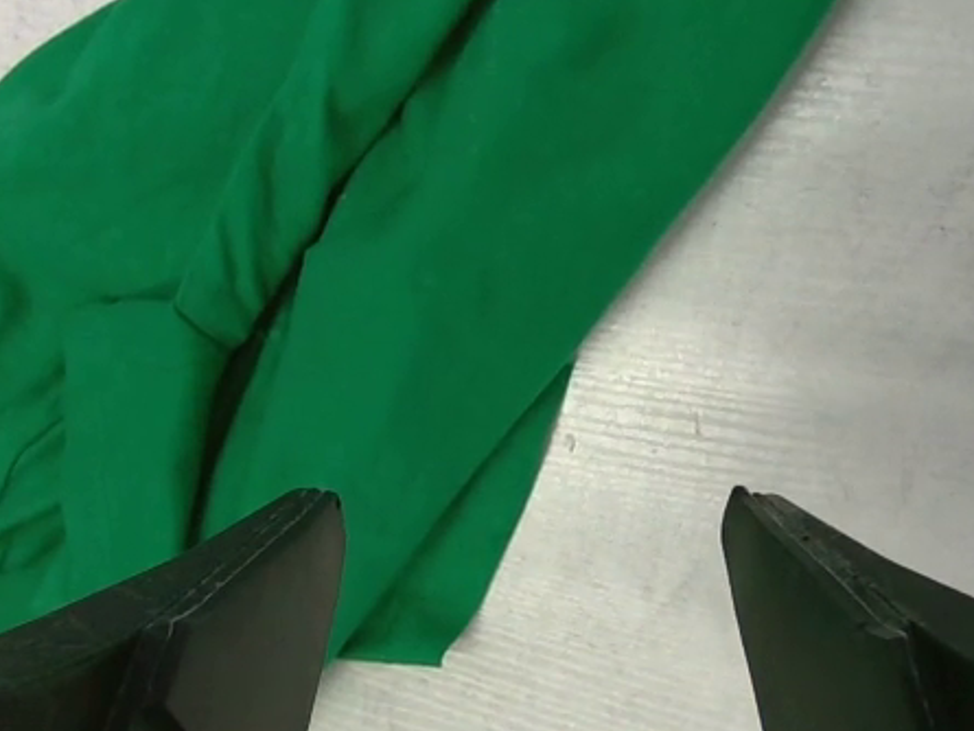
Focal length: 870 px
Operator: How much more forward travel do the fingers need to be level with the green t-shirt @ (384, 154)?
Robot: The forward distance from the fingertips along the gripper's axis to the green t-shirt @ (384, 154) is 12.5cm.
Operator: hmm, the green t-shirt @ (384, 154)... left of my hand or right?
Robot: The green t-shirt @ (384, 154) is positioned to the gripper's left.
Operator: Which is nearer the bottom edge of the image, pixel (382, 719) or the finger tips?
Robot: Pixel (382, 719) is nearer the bottom of the image than the finger tips.
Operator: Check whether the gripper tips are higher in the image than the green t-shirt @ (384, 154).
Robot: No.
